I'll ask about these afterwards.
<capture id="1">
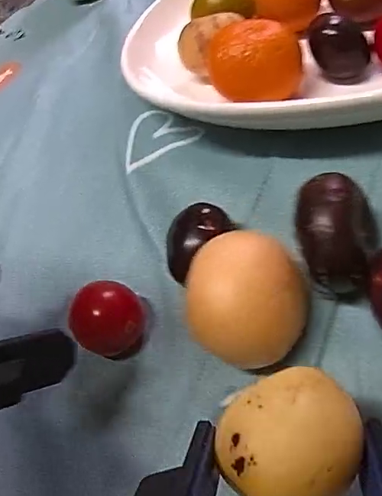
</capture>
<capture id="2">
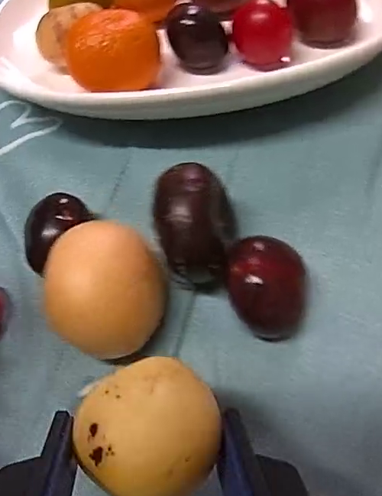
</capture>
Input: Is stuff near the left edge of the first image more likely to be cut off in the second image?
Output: Yes.
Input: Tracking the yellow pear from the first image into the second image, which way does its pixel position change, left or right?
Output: Left.
